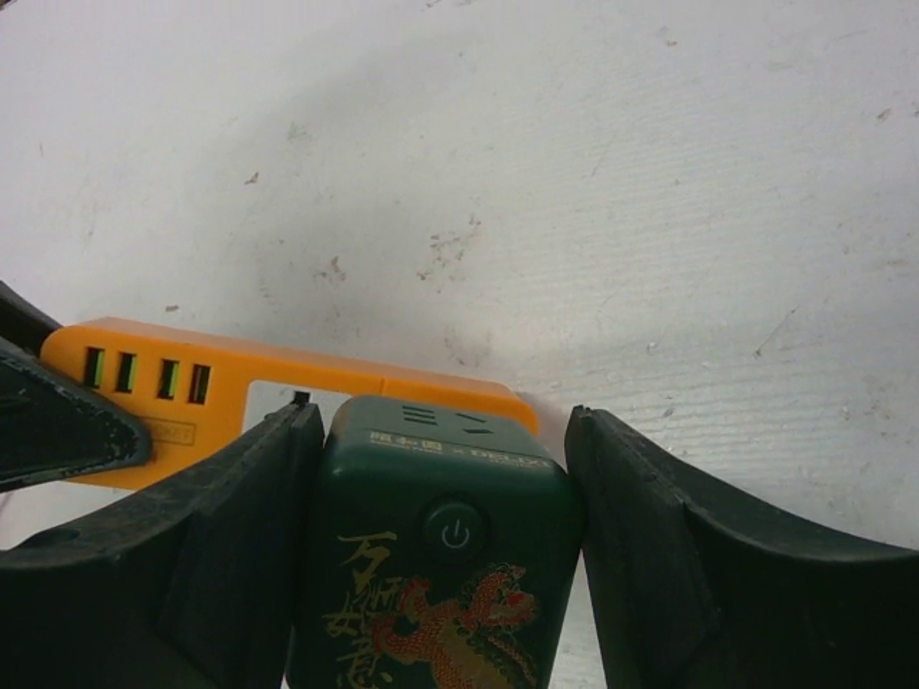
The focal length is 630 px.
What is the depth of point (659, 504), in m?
0.09
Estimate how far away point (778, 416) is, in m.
0.20
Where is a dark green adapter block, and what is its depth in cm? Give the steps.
Location: (448, 516)
Opposite edges: (304, 536), (570, 582)
Apparent size = √((570 - 304)² + (582 - 536)²) = 270 px
Physical size ≈ 5.3 cm
Distance = focal length × physical size / apparent size = 630 × 5.3 / 270 = 12.4 cm
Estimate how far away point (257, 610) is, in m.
0.10
